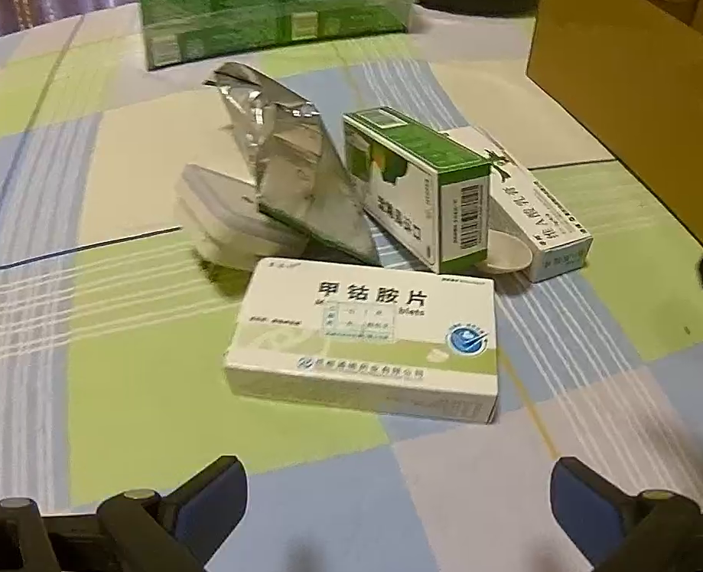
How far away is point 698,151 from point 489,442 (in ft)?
0.78

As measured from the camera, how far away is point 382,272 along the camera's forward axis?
0.27m

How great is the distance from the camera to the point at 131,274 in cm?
30.5

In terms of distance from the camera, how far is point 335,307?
25.9cm

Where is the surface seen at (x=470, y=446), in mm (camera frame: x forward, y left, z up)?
(236, -51, -69)

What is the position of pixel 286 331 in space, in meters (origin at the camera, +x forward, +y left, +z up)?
(0.249, 0.029, -0.020)

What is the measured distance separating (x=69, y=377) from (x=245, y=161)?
18.4 centimetres

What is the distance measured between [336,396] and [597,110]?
0.31 metres

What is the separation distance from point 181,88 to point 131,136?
75mm

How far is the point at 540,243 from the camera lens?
0.950 ft

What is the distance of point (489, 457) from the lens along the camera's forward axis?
0.763 ft

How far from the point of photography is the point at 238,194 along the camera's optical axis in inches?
10.76

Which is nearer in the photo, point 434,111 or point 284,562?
point 284,562

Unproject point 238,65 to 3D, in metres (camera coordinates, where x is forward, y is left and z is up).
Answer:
(0.344, 0.074, 0.142)

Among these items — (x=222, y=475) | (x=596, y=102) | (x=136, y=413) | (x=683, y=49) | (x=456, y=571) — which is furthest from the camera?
(x=596, y=102)

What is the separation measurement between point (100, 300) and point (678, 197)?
36.8 cm

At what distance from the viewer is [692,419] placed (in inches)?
9.52

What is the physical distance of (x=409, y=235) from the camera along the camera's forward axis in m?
0.28

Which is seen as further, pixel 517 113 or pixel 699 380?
pixel 517 113

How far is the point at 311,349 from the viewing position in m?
0.24

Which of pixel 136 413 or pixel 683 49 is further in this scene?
pixel 683 49

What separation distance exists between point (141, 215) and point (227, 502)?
0.26m

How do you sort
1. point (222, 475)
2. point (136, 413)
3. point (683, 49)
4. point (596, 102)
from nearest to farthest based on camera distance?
point (222, 475)
point (136, 413)
point (683, 49)
point (596, 102)
